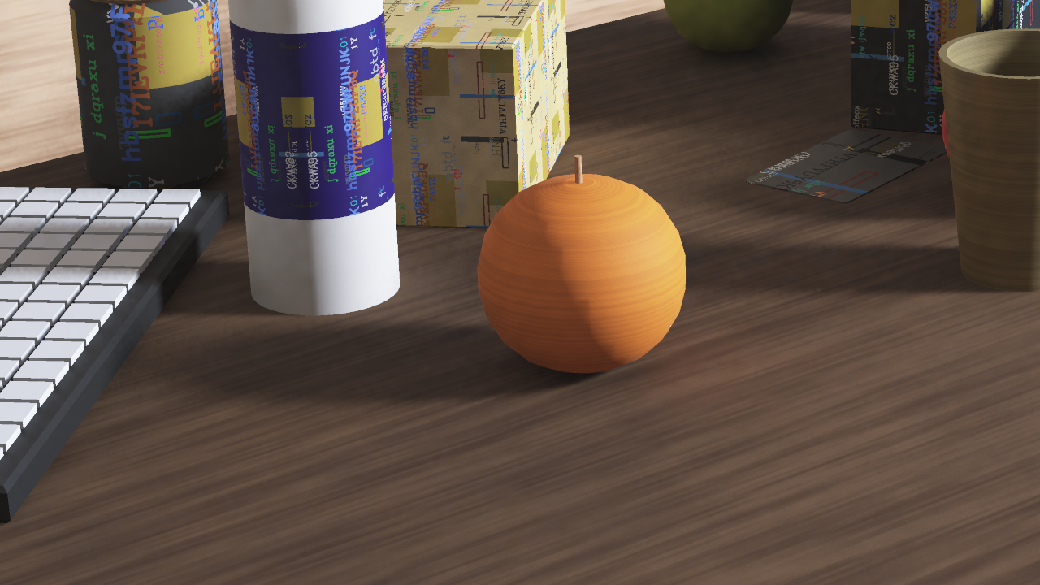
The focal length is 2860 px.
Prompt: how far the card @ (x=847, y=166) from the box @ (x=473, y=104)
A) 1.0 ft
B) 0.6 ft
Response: B)

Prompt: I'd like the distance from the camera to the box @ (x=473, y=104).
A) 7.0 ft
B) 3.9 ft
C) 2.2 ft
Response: B)

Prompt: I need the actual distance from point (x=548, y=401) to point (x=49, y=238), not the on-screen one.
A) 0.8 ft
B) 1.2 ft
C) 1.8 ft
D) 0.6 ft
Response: A)

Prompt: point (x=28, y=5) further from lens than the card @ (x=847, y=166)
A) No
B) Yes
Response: B)

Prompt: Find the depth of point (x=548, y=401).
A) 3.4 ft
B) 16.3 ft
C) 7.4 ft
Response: A)

